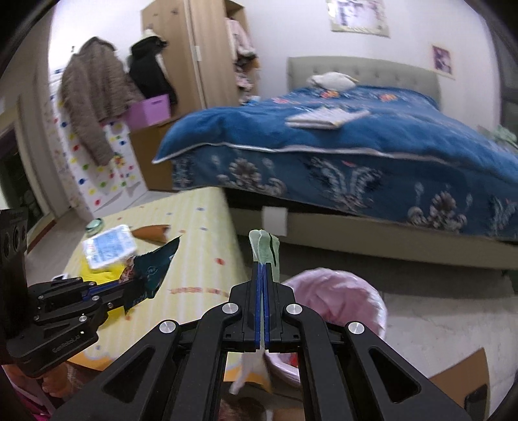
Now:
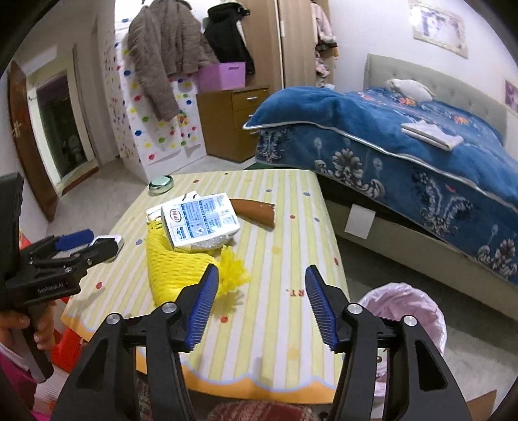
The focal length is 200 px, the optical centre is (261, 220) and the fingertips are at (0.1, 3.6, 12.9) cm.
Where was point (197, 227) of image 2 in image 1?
[106, 253]
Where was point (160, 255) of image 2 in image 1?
[84, 277]
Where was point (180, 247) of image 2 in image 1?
[95, 269]
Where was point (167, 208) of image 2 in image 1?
[85, 243]
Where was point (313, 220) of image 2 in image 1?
[199, 231]
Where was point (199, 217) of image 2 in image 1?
[108, 245]
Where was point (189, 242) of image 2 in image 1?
[101, 265]
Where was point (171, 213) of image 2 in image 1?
[88, 246]
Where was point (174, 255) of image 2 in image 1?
[91, 275]
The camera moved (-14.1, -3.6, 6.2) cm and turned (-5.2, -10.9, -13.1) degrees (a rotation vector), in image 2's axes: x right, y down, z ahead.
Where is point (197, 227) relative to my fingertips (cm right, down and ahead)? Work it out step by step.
In image 1: (106, 253)
Lens distortion: too large to triangulate
Depth by eye ≈ 27.2 cm
Right of the camera ≈ -9.1 cm
Down from the camera ≈ 1.0 cm
From the fingertips = (right, down, depth) − fingertips = (-9.1, 1.0, 27.2) − (0.1, 3.6, 12.9) = (-9.2, -2.6, 14.3) cm
Between the fingers? no
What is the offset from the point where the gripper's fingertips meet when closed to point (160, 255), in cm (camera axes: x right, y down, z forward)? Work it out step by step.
In image 1: (84, 277)
Lens distortion: too large to triangulate
Depth by eye ≈ 24.1 cm
Right of the camera ≈ -13.5 cm
Down from the camera ≈ 4.7 cm
From the fingertips = (right, down, depth) − fingertips = (-13.5, 4.7, 24.1) − (0.1, 3.6, 12.9) = (-13.6, 1.1, 11.2) cm
Between the fingers? no
